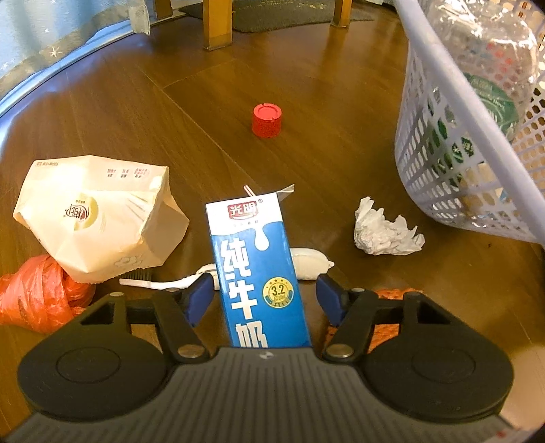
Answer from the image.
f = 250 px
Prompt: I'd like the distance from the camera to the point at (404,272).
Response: 21.0 centimeters

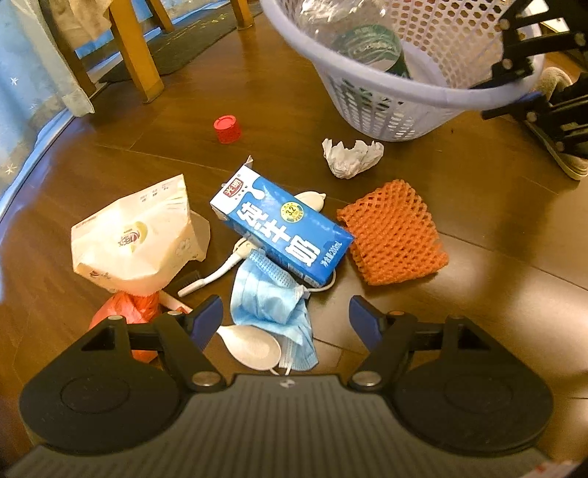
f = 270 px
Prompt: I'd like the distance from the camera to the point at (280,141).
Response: 34.3 centimeters

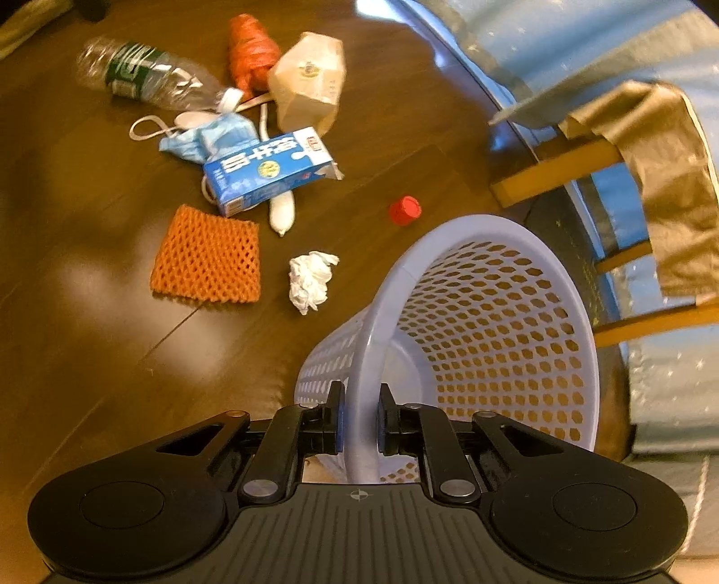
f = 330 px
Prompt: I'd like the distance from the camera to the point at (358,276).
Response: 38.3 centimeters

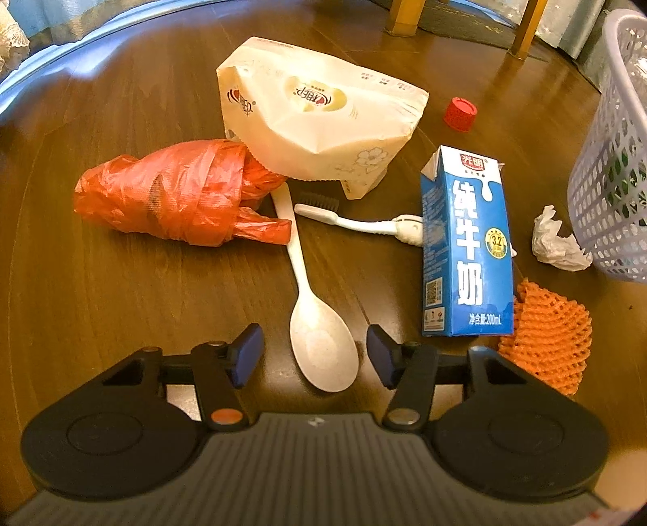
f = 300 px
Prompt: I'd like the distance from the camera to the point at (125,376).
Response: 7.4 centimeters

